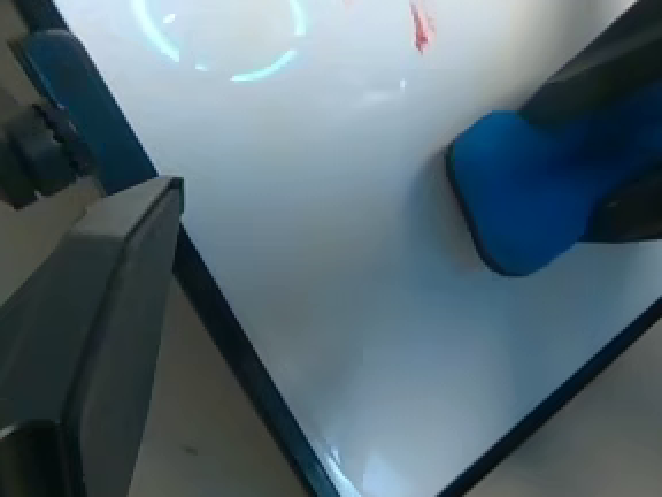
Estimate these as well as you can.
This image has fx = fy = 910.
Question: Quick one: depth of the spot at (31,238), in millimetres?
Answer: ~207 millimetres

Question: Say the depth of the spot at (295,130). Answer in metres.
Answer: ~0.163 metres

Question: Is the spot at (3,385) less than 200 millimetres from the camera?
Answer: yes

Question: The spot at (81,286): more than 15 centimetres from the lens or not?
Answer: no

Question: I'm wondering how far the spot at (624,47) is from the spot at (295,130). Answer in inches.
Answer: ~2.8 inches

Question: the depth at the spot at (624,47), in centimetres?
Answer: ~18.1 centimetres

